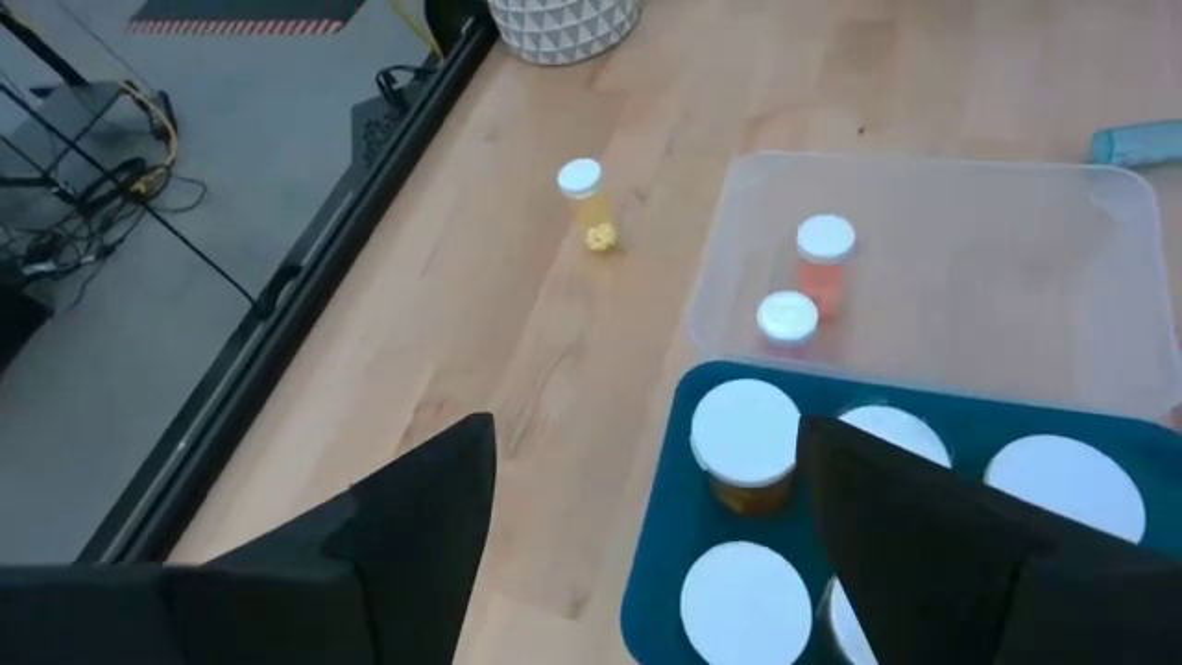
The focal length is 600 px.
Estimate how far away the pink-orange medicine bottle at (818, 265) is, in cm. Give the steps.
Physical span ≈ 2.2 cm
Endpoints: (798, 261), (844, 271)
Span in pixels = √((844 − 798)² + (271 − 261)²) = 47 px
Distance from the camera = focal length × physical span / span in pixels = 600 × 2.2 / 47 = 28.1 cm
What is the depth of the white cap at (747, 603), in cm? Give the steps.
Physical span ≈ 4.4 cm
Endpoints: (680, 603), (809, 603)
Span in pixels = 809 − 680 = 129 px
Distance from the camera = focal length × physical span / span in pixels = 600 × 4.4 / 129 = 20.5 cm
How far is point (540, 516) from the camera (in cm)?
31.3
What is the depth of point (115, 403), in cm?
166.6
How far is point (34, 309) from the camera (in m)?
1.93
